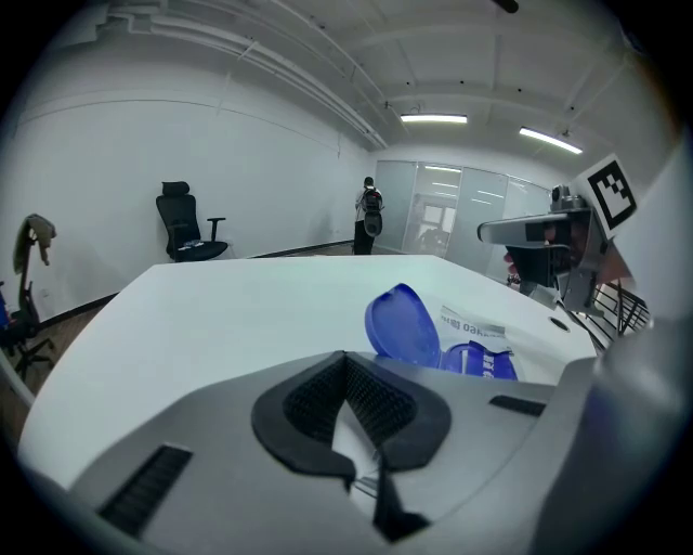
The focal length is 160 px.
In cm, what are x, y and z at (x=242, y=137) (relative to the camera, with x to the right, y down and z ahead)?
(-129.6, -175.2, 148.9)

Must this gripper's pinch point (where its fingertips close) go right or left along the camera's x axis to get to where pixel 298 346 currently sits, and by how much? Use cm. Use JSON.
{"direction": "left", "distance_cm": 5.2}

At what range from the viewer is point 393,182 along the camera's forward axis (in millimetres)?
3800

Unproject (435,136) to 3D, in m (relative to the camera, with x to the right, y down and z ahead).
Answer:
(2.155, -3.302, 2.863)

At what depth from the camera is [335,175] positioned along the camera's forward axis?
3062mm

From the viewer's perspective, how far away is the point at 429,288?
31.6 centimetres

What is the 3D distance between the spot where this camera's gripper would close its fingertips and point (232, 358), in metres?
0.105

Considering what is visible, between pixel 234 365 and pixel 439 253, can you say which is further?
pixel 439 253

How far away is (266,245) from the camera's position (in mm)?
2430

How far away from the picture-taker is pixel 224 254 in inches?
75.56

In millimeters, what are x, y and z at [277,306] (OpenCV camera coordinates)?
(-86, 40, 200)

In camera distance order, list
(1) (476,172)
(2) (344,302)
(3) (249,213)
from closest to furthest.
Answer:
(2) (344,302) < (3) (249,213) < (1) (476,172)

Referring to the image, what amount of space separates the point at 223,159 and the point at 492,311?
2.573m

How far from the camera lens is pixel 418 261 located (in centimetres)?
50.7

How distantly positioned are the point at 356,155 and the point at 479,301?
4.245 meters

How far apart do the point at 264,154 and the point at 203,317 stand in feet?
8.540

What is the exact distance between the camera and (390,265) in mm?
438

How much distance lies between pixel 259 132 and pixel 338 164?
69.63 inches

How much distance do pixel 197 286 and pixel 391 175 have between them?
183.53 inches

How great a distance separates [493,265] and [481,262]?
11.35 inches

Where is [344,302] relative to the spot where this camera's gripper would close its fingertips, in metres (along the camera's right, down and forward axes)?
(-0.008, -0.014, 0.122)

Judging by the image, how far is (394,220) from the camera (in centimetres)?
408.6

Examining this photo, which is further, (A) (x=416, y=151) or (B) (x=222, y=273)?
(A) (x=416, y=151)

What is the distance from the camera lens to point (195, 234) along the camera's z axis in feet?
4.679

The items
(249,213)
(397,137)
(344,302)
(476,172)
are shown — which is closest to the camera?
(344,302)

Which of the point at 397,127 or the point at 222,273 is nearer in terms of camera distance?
the point at 222,273
